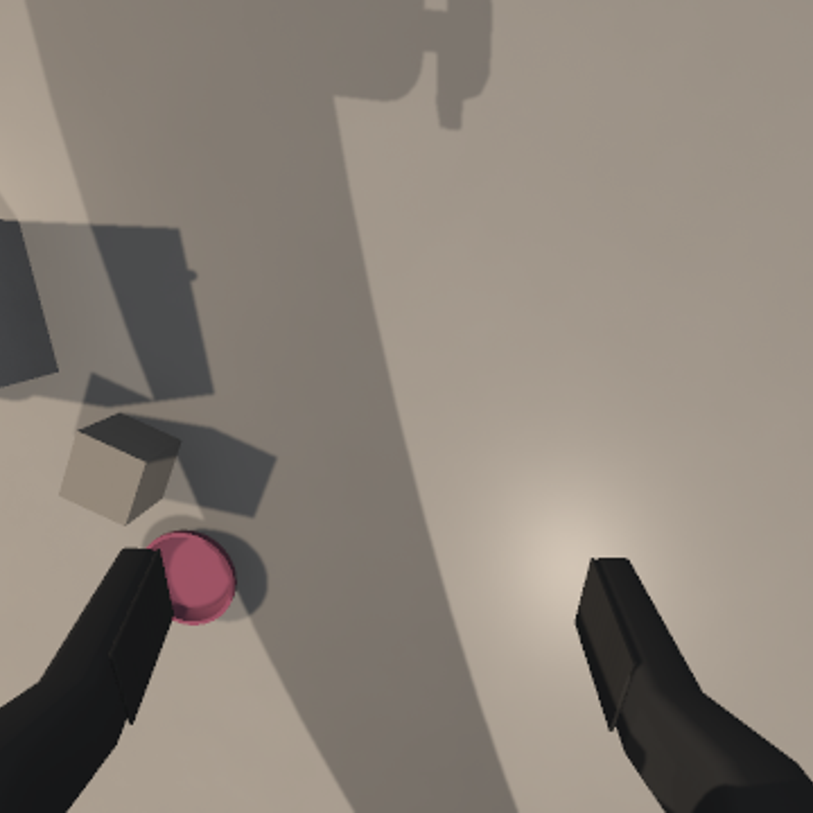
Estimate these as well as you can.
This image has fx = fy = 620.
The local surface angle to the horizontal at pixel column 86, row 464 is 0 degrees.
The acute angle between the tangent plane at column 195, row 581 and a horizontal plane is 0 degrees.
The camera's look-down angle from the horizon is 75 degrees.
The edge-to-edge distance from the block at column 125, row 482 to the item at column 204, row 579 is 17mm.
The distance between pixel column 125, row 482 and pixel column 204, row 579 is 79mm.
